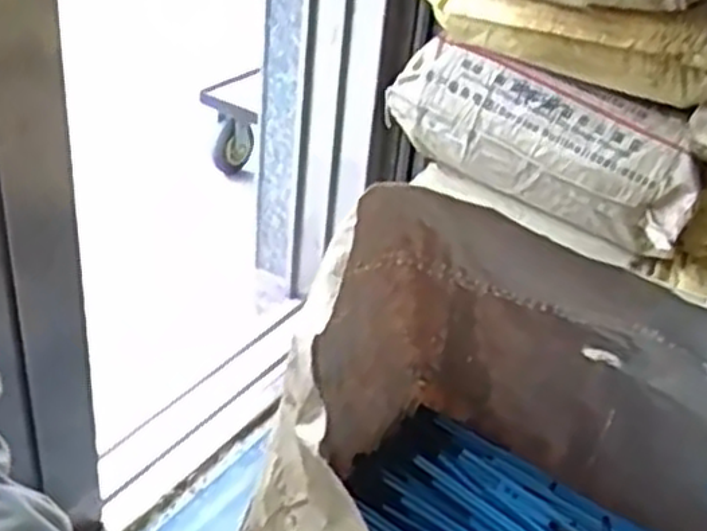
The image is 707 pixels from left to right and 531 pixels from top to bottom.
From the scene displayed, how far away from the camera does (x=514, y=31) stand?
1.194 metres

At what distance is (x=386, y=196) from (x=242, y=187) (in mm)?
1661

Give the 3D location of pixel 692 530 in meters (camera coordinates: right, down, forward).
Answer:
(0.237, 0.185, 0.615)

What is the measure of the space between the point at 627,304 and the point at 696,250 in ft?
2.431

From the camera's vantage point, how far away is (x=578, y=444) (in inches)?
25.17

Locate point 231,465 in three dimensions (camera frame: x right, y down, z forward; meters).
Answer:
(-0.175, 0.288, 1.288)

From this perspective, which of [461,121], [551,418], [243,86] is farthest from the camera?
[243,86]

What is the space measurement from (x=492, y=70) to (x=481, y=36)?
50 mm

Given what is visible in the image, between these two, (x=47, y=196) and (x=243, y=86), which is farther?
(x=243, y=86)

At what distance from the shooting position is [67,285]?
971 millimetres

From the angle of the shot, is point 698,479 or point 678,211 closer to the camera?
point 698,479

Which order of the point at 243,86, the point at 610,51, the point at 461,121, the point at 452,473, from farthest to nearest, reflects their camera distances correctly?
the point at 243,86
the point at 461,121
the point at 610,51
the point at 452,473

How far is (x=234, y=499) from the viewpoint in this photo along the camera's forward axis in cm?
122.5

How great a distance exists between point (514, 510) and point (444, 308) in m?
0.148

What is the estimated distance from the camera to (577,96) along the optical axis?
1227 millimetres

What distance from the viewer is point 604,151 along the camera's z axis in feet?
4.030

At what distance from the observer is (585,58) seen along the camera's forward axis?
1183 millimetres

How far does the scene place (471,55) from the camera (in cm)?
127.5

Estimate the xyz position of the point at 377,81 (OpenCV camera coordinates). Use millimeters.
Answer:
(36, -279, 1364)

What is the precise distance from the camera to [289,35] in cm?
143.4

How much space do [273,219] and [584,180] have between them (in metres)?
0.616

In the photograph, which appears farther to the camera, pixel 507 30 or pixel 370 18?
pixel 370 18

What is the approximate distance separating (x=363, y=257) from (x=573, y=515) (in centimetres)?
21.8
